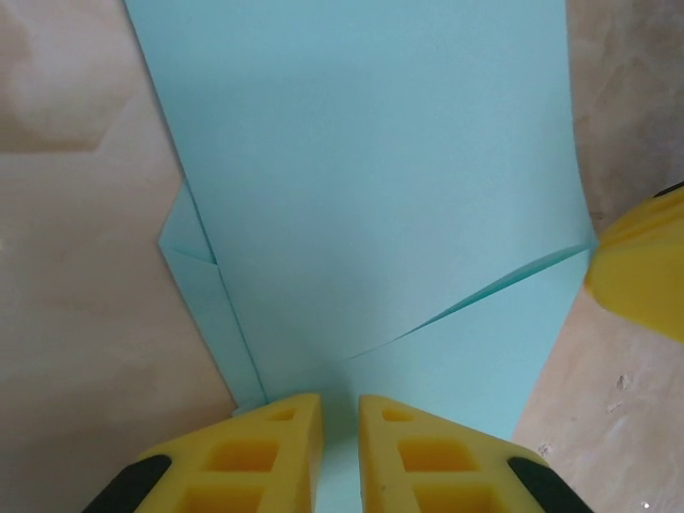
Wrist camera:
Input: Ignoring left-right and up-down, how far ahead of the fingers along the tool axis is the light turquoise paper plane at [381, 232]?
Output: ~2.2 cm.
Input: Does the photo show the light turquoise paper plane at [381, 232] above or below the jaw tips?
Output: Above.
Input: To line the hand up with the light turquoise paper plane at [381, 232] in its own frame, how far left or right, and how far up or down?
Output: Right by 1.0 cm; up by 3.4 cm.
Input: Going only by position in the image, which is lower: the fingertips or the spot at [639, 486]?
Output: The spot at [639, 486].
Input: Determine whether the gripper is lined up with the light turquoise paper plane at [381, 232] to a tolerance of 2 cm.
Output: No.
